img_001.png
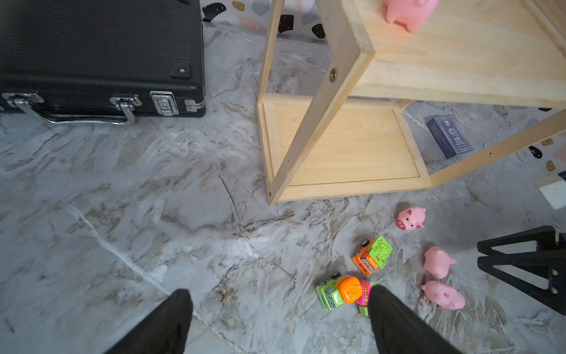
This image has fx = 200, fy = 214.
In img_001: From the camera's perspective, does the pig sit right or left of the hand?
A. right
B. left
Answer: A
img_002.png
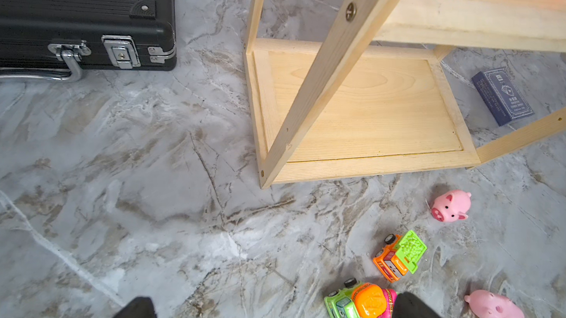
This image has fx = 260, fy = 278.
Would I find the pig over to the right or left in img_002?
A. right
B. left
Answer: A
